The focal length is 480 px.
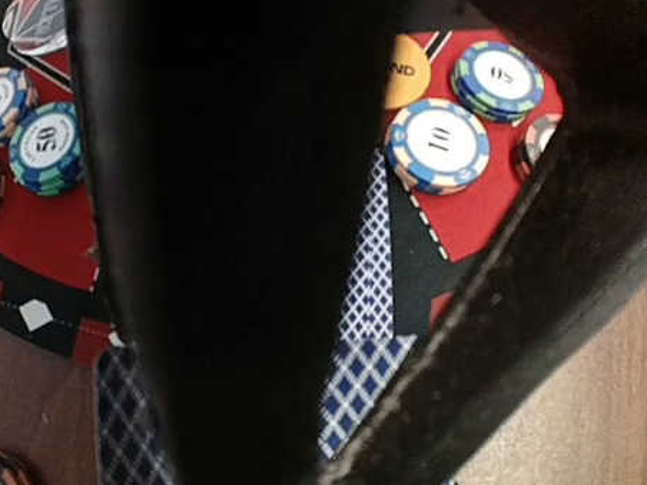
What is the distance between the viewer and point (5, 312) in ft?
0.534

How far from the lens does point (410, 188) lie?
18.4 centimetres

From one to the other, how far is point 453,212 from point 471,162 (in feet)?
0.068

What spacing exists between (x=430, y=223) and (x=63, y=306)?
0.144 metres

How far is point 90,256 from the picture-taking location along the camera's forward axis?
172mm

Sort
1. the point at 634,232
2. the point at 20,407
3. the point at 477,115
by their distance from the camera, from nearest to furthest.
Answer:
1. the point at 634,232
2. the point at 20,407
3. the point at 477,115

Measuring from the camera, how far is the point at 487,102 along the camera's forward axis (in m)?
0.189

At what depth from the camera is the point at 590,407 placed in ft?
0.523

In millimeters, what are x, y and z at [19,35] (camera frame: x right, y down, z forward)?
(-159, -111, 203)

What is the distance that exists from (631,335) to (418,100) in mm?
131

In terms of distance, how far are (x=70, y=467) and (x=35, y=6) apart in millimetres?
232

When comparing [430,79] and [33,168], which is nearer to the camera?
[33,168]

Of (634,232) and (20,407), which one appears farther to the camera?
(20,407)

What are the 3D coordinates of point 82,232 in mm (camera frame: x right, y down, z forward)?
(-96, -4, 175)

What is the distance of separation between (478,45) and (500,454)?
0.558 feet

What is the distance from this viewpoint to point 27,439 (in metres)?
0.149

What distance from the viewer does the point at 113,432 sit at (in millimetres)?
58

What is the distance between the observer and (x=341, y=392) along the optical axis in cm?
7.0

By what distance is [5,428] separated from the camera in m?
0.150

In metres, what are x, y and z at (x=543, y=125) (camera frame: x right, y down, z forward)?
(0.093, -0.049, 0.186)

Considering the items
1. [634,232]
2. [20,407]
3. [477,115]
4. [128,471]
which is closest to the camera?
[634,232]

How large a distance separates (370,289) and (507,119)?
97 mm

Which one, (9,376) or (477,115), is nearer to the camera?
(9,376)
